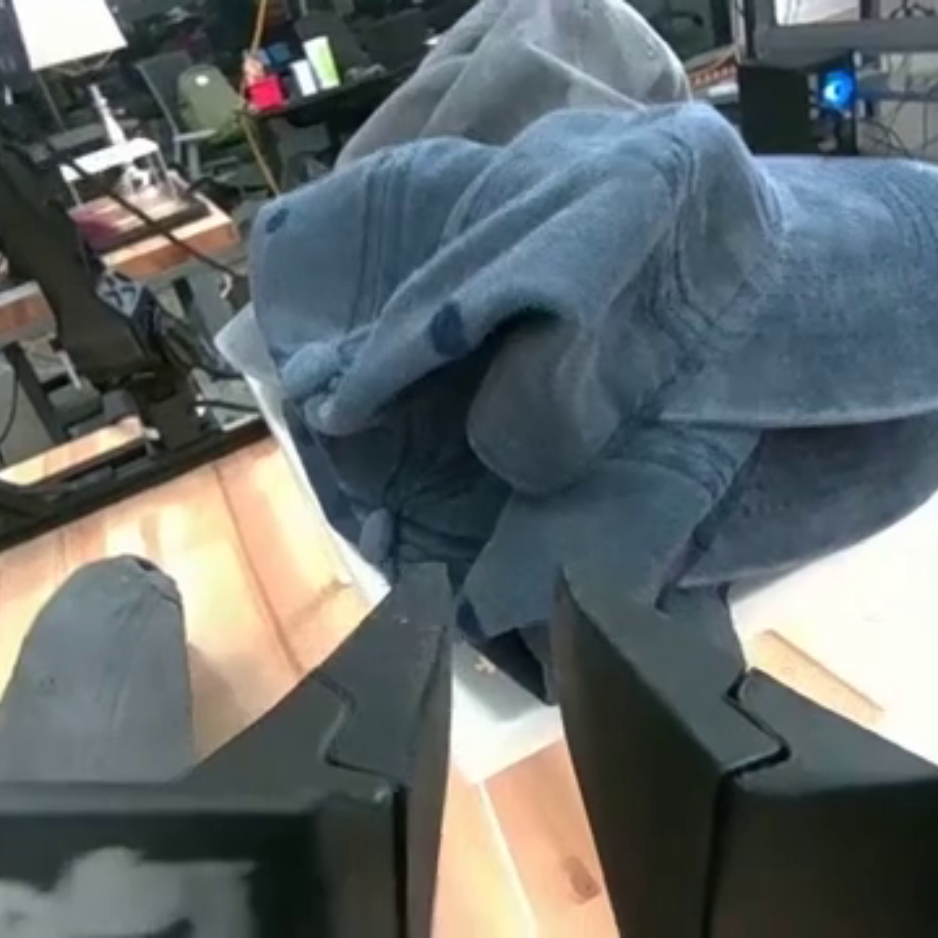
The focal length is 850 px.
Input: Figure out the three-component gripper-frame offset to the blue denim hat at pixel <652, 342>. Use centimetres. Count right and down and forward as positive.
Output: (3.2, -2.0, 7.2)
